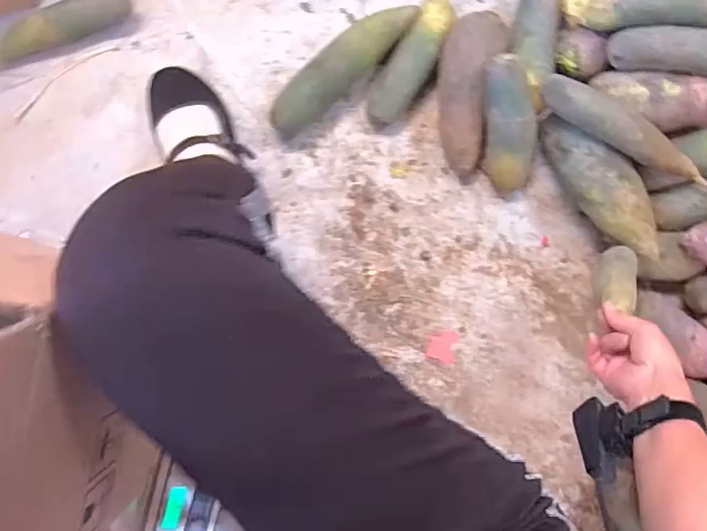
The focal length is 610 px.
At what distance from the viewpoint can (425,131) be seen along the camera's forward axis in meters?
0.713

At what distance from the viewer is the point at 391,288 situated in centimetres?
71.4

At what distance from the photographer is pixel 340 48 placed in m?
0.659

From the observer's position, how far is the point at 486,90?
2.131 feet

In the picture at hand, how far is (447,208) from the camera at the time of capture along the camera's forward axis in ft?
2.342

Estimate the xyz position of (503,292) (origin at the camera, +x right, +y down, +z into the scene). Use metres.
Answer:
(0.179, 0.029, 0.713)

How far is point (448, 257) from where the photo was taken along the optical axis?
71.3 centimetres

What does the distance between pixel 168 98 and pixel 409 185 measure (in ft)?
0.997

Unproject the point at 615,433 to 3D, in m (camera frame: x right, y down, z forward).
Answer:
(0.213, 0.128, 0.444)

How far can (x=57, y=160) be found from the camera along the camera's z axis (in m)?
0.727

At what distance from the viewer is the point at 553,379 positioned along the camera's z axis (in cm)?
71.0

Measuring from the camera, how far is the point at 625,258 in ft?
1.989

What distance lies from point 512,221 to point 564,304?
4.75 inches

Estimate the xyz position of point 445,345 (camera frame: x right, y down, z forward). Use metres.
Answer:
(0.108, 0.093, 0.711)
